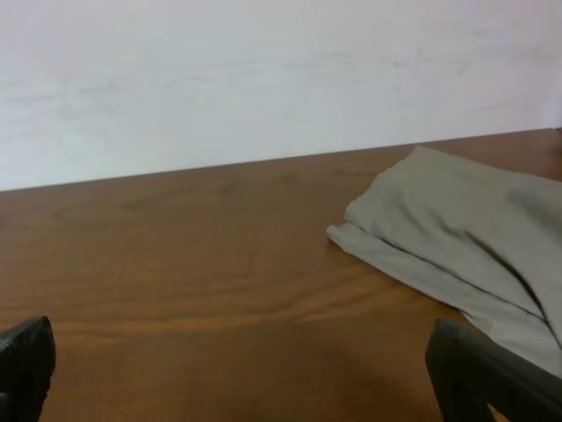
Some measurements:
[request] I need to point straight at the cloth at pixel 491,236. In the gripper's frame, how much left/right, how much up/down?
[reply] The gripper should go 245 millimetres right and 106 millimetres down.
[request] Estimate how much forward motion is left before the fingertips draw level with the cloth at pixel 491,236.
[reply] Around 255 millimetres forward.
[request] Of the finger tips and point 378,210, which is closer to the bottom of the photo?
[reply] The finger tips are nearer the bottom of the photo than point 378,210.
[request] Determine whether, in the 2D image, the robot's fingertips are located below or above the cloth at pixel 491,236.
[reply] In the 2D image, the robot's fingertips are below the cloth at pixel 491,236.
